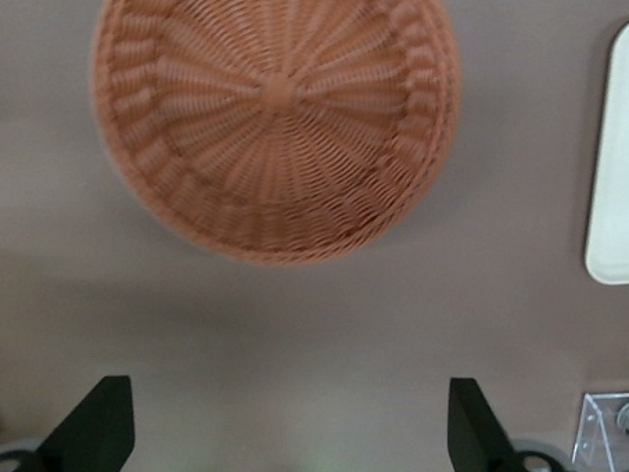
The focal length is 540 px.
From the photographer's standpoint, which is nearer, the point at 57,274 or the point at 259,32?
the point at 259,32

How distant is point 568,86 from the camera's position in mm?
472

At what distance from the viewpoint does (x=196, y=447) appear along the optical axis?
0.649 metres

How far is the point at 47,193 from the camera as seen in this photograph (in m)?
0.520

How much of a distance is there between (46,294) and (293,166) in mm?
294

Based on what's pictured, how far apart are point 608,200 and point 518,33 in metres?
0.190

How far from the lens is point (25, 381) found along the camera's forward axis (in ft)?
2.005

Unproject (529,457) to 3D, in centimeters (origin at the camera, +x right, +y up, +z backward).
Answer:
(4.3, -4.4, -10.6)

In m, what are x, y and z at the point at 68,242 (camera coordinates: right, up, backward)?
(-0.243, -0.006, -0.541)

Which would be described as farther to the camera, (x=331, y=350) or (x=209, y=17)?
(x=331, y=350)

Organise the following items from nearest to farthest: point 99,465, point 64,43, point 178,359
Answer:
point 99,465, point 64,43, point 178,359

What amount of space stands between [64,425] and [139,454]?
1.943ft

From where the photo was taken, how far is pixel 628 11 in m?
0.445

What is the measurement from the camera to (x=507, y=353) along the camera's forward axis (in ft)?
1.941

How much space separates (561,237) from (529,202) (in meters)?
0.053

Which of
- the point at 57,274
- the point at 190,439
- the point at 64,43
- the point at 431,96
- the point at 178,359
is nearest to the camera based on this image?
the point at 431,96

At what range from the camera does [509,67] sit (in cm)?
46.6

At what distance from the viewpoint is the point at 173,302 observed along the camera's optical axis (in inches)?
22.36

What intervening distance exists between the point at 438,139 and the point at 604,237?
0.758 ft

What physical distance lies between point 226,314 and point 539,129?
1.191 feet

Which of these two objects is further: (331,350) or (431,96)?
(331,350)

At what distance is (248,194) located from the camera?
505 mm

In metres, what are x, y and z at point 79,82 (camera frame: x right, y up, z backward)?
(-0.207, 0.136, -0.476)
